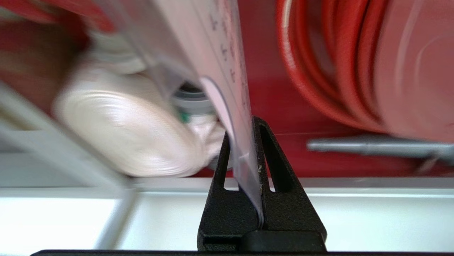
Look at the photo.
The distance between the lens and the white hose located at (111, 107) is 13.5 inches.
